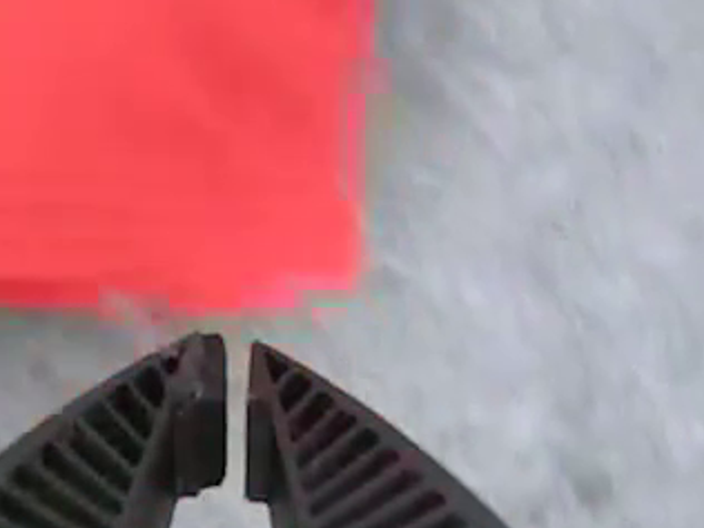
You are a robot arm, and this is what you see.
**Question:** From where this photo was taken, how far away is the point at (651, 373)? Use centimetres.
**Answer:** 30.8 centimetres

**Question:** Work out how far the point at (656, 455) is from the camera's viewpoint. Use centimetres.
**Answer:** 31.0 centimetres

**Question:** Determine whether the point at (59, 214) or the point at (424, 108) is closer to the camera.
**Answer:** the point at (59, 214)

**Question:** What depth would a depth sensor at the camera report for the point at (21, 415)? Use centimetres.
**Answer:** 22.7 centimetres

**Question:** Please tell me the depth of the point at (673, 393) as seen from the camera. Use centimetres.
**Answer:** 31.2 centimetres

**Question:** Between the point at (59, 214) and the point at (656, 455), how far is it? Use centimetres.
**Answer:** 19.8 centimetres

